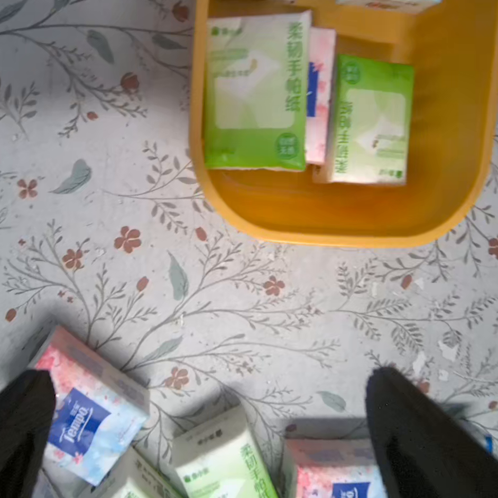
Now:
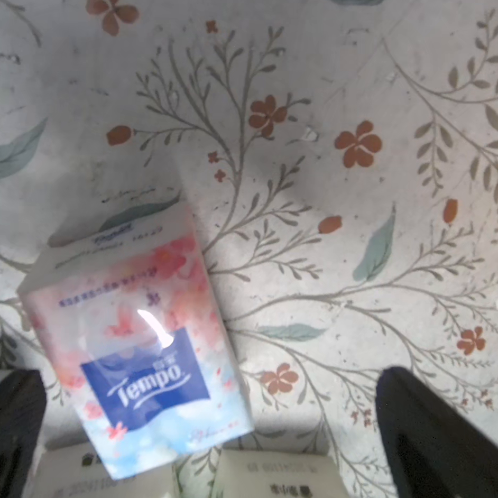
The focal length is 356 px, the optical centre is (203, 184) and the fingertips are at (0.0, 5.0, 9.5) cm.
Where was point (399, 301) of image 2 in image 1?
[211, 294]
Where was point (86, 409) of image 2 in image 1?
[55, 455]
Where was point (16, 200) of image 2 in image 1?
out of view
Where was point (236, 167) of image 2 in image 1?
[75, 290]
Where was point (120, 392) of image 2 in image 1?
[65, 436]
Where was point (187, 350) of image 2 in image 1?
[81, 396]
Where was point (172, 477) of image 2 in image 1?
[136, 461]
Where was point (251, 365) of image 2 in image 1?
[155, 381]
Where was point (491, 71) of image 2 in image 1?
[167, 163]
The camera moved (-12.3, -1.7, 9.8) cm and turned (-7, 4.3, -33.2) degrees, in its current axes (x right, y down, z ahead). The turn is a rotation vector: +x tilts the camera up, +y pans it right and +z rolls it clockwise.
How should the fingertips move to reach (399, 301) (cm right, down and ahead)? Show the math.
Same point in image 1: (211, 294)
Lens distortion: small
Corrected for the turn = (211, 294) rotated by (7, -4.3, 33.2) degrees = (138, 230)
Parallax in x = 138 − 399 = -261 px
Pixels from centre = 138 − 203 = -65 px
Depth = (focal length × move right − pixels from centre × move ahead) ÷ parallax = (356 × (-12.3) − (-65) × 9.8) ÷ (-261) = (-4378.8 − (-637)) ÷ (-261) = -3741.8 ÷ (-261) = 14.3 cm
Right of the camera ≈ 7.9 cm
Down from the camera ≈ 4.4 cm
Offset = (right, down, depth) − fingertips = (7.9, 4.4, 14.3) − (0.0, 5.0, 9.5) = (7.9, -0.6, 4.8) cm
Is that point where the fingertips would close? no
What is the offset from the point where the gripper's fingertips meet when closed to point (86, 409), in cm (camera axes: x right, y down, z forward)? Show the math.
Same point in image 1: (55, 455)
Lens distortion: small
Corrected for the turn = (55, 455) rotated by (7, -4.3, 33.2) degrees = (-77, 279)
Parallax in x = -77 − 86 = -163 px
Pixels from centre = -77 − 203 = -280 px
Depth = (focal length × move right − pixels from centre × move ahead) ÷ parallax = (356 × (-12.3) − (-280) × 9.8) ÷ (-163) = (-4378.8 − (-2744)) ÷ (-163) = -1634.8 ÷ (-163) = 10.0 cm
Right of the camera ≈ -3.3 cm
Down from the camera ≈ 5.9 cm
Offset = (right, down, depth) − fingertips = (-3.3, 5.9, 10.0) − (0.0, 5.0, 9.5) = (-3.3, 0.9, 0.5) cm
Is that point where the fingertips would close? maybe
